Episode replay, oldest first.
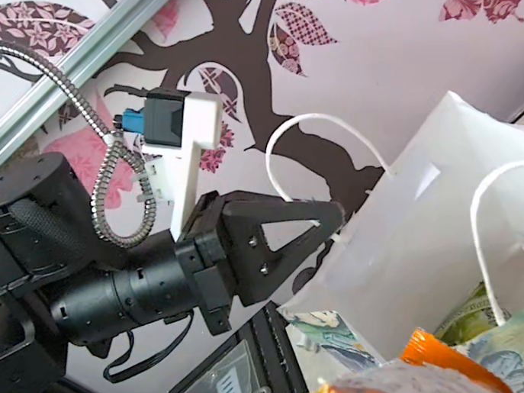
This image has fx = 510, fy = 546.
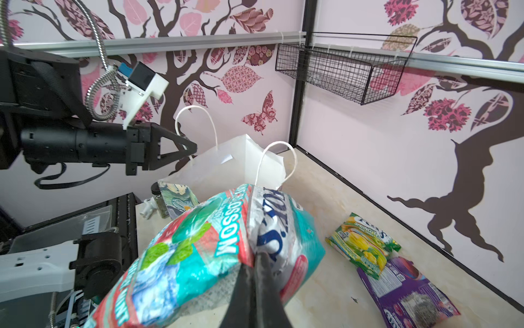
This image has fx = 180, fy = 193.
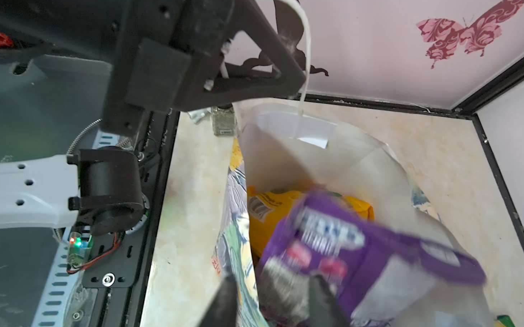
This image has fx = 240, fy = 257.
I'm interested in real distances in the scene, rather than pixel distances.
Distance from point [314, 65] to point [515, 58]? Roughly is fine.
About 17 in
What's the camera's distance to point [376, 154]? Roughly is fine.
About 9 in
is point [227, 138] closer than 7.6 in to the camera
No
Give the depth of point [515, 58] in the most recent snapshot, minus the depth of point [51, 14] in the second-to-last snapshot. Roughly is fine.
4 in
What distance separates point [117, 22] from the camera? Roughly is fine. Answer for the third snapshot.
About 4 in
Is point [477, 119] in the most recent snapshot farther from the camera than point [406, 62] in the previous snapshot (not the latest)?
Yes
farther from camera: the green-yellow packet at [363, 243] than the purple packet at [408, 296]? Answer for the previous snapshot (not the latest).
Yes
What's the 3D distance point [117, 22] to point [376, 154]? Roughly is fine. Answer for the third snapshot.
About 8 in
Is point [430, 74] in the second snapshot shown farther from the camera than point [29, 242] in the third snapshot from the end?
Yes
